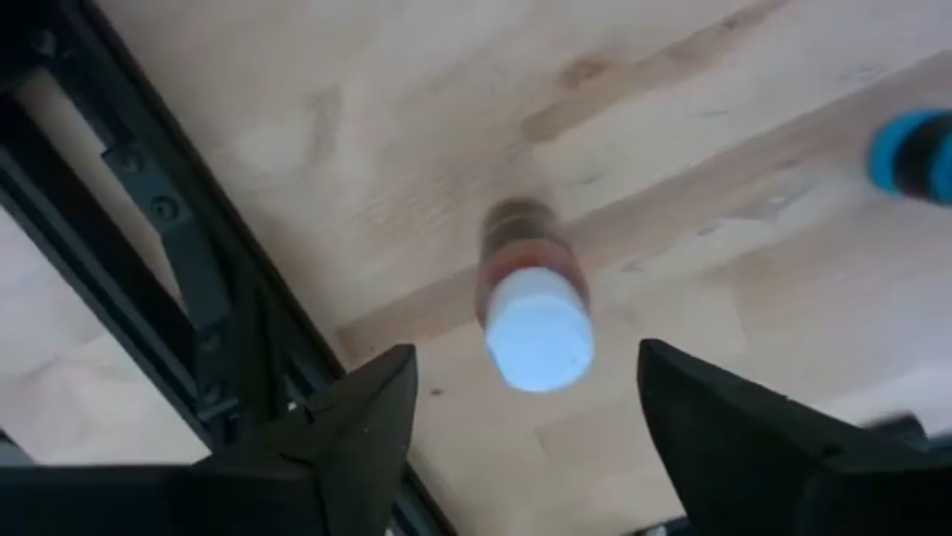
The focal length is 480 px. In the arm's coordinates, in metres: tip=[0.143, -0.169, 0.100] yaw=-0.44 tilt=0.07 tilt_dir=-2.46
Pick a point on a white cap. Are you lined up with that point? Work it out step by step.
White cap: pixel (540, 344)
Spot straight below the gripper: (522, 332)
Error right in the image: about 0.004 m
Error up in the image: about -0.004 m
Image right, in the arm's axes = (cos(yaw), sin(yaw)) = (cos(-0.44), sin(-0.44)) = (0.905, -0.426)
Image up, in the arm's axes = (-sin(yaw), cos(yaw)) = (0.426, 0.905)
Move = error right * image right + error up * image up = 0.004 * (0.905, -0.426) + (-0.004) * (0.426, 0.905) = (0.002, -0.005) m
Target = tip + move = (0.143, -0.169) + (0.002, -0.005) = (0.145, -0.174) m
Length of the move = sqrt(0.002^2 + (-0.005)^2) = 0.005 m
Lined up (within 0.02 m)? 0.005 < 0.02, so yes
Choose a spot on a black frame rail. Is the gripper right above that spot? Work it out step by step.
Black frame rail: pixel (232, 355)
Spot straight below the gripper: (522, 332)
Error right in the image: about -0.101 m
Error up in the image: about -0.034 m
Image right, in the arm's axes = (cos(yaw), sin(yaw)) = (cos(-0.44), sin(-0.44)) = (0.905, -0.426)
Image up, in the arm's axes = (-sin(yaw), cos(yaw)) = (0.426, 0.905)
Move = error right * image right + error up * image up = -0.101 * (0.905, -0.426) + (-0.034) * (0.426, 0.905) = (-0.106, 0.012) m
Target = tip + move = (0.143, -0.169) + (-0.106, 0.012) = (0.037, -0.157) m
Length of the move = sqrt((-0.106)^2 + 0.012^2) = 0.107 m
Lined up (within 0.02 m)? 0.107 >= 0.02, so no
